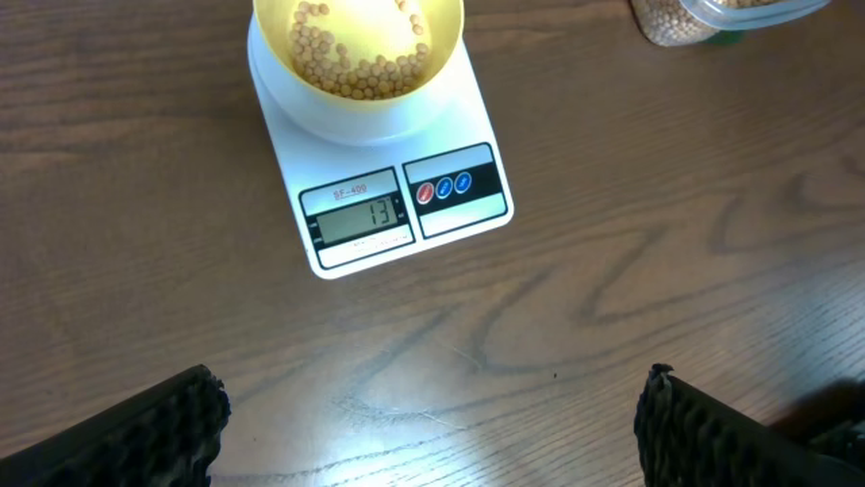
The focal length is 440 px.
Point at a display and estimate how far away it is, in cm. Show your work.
Location: (358, 218)
Edges: (321, 230), (392, 209)
Span in the image = √((392 - 321)² + (230 - 209)²) = 74 px
Physical span ≈ 5.0 cm
Depth = focal length · physical span / span in the image = 440 · 5.0 / 74 = 29.7 cm
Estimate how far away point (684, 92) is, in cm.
38.7
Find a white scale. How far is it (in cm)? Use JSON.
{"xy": [407, 195], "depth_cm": 30.9}
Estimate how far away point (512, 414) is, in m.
0.329
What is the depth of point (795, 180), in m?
0.401
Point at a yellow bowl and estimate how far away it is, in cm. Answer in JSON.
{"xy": [356, 20], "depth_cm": 28.9}
